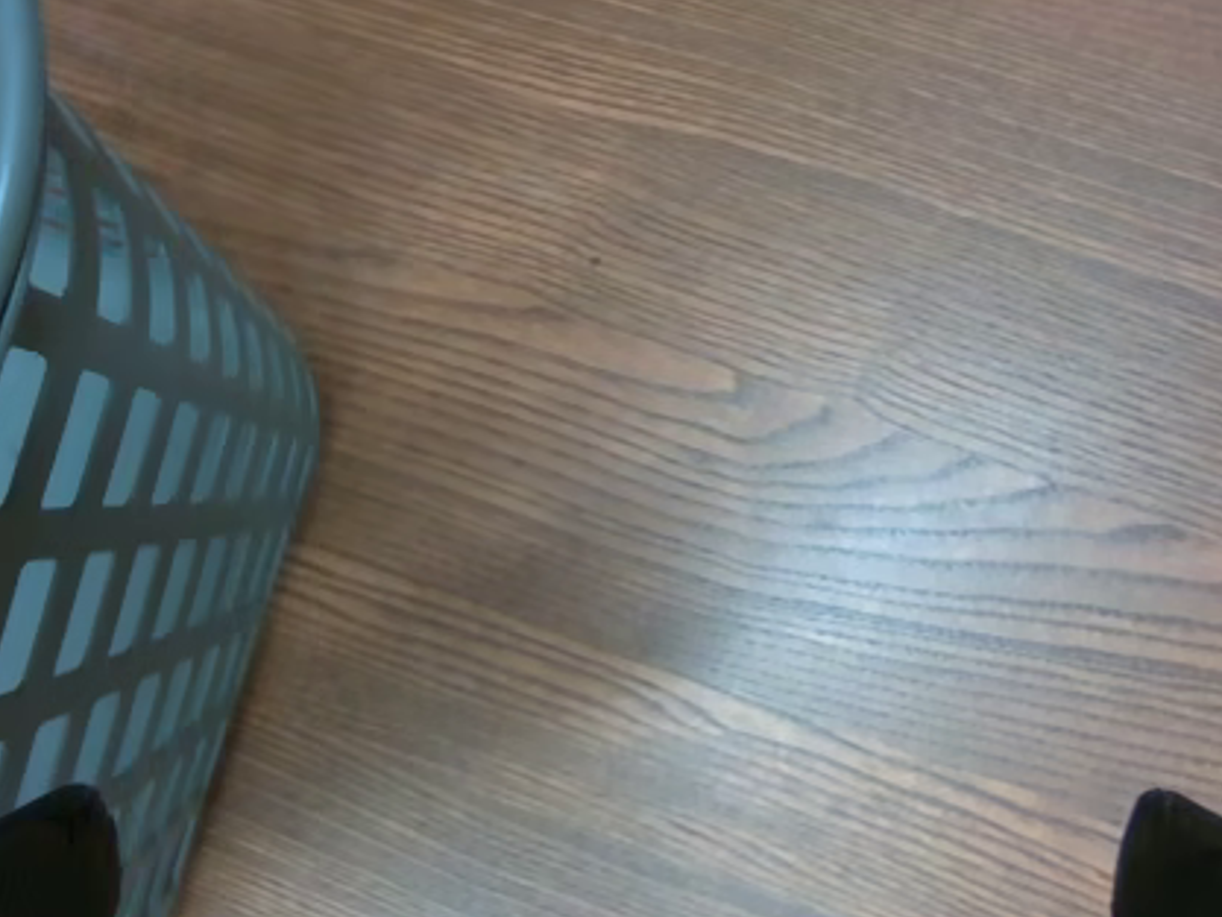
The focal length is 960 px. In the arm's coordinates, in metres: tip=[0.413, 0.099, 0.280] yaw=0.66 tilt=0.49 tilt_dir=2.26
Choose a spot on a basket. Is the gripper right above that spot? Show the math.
Basket: at (10, 654)
Where the gripper would land: (614, 618)
Offset right in the picture: about -0.113 m
Offset up in the picture: about 0.007 m (measured in the arm's xy plane; from this camera angle, the point appears below the landing spot)
Picture right, in the arm's axes = (cos(yaw), sin(yaw)) = (cos(0.66), sin(0.66)) = (0.790, 0.613)
Picture up, in the arm's axes = (-sin(yaw), cos(yaw)) = (-0.613, 0.790)
Move = offset right * picture right + offset up * picture up = -0.113 * (0.790, 0.613) + 0.007 * (-0.613, 0.790) = (-0.094, -0.064) m
Goal = tip + move = (0.413, 0.099) + (-0.094, -0.064) = (0.319, 0.035) m
Distance to move = sqrt((-0.094)^2 + (-0.064)^2) = 0.114 m
Lined up (within 0.02 m)? 0.114 >= 0.02, so no
